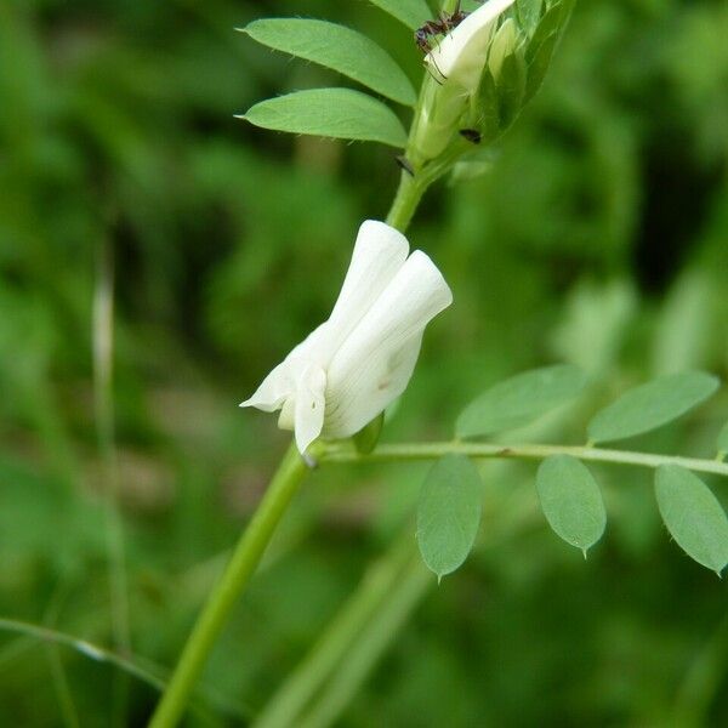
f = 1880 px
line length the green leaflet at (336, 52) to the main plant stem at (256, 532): 5.2 centimeters.
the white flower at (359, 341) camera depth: 18.3 centimeters.
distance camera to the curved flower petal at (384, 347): 18.4 centimeters.
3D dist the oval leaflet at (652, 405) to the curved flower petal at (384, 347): 4.0 centimeters.
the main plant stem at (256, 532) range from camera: 20.1 centimeters.
